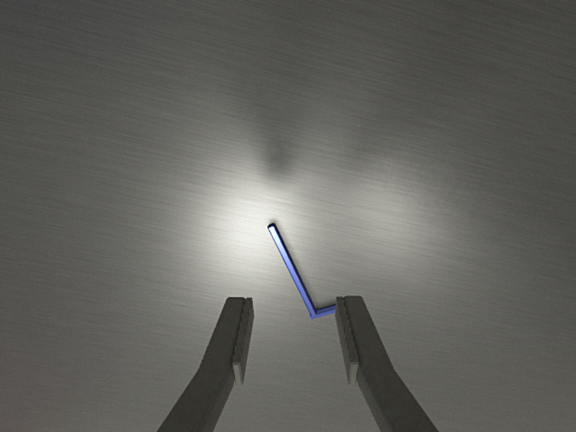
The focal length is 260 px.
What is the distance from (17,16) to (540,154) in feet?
0.87

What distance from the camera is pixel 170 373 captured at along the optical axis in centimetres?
22.6

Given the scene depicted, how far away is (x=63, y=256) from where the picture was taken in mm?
175

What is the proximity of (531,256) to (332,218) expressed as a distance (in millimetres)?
134

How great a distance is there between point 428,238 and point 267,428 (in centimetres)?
24.8

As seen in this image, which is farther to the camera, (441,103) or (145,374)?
(145,374)

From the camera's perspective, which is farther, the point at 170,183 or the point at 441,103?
the point at 170,183

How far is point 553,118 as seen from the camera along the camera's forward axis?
133 millimetres

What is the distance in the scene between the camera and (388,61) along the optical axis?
0.405 ft

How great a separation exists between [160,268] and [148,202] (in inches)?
1.91

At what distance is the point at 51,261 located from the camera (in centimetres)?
17.7

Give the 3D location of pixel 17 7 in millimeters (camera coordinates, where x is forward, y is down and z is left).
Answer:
(116, -93, 121)

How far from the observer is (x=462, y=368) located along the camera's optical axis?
0.716 feet

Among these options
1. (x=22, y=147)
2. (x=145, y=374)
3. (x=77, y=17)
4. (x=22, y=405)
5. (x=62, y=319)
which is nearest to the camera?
(x=77, y=17)

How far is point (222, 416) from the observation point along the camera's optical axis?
0.25 meters

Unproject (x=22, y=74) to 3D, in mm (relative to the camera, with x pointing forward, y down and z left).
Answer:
(128, -69, 130)

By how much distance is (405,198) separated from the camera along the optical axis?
15.3 centimetres
